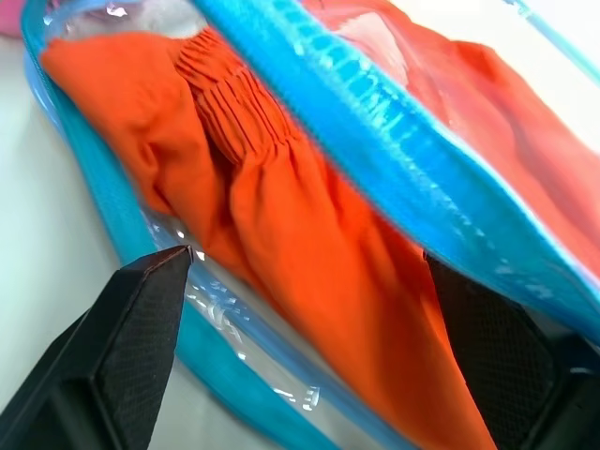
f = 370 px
[request] What's the depth of the spot at pixel 151,231 in this frame?
[reply] 10.9cm
[request] How far into the scene is the spot at pixel 348,395, counting from the camera?
[reply] 9.8cm
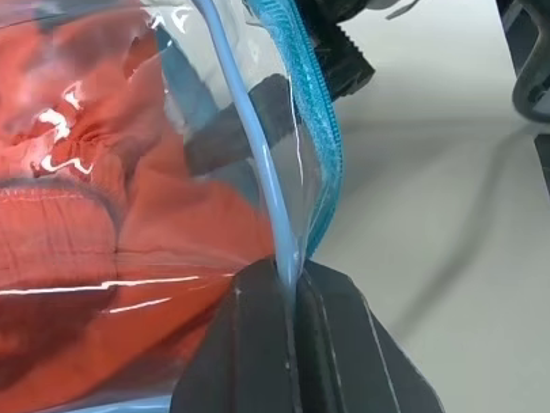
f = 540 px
[request] What's the depth of the spot at pixel 303,295 in this frame?
[reply] 8.0cm
[request] How far into the scene is the spot at pixel 48,227, counting from the camera?
[reply] 11.5cm
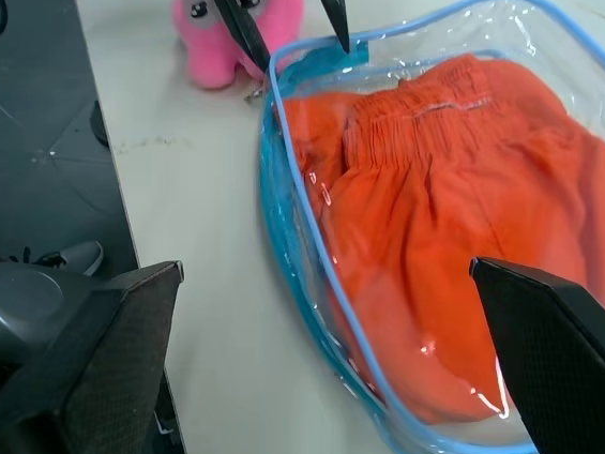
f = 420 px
[request] What's the depth of the spot at pixel 270,396 in this frame?
[reply] 18.1cm
[request] How far into the scene is the spot at pixel 130,170, counting from the camera?
[reply] 27.0cm
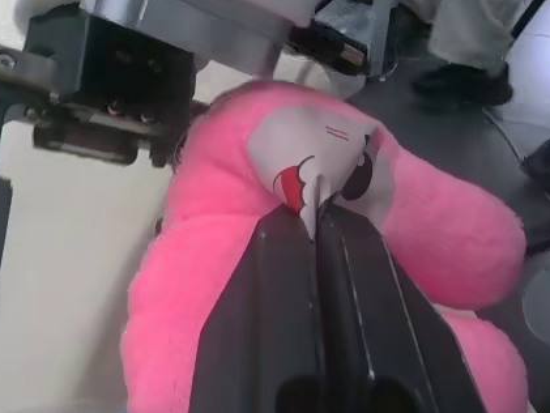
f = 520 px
[request] What's the depth of the spot at pixel 265,88 in this frame?
[reply] 11.5cm
[request] How far into the scene is the spot at pixel 357,130, counting from the camera?
[reply] 10.4cm
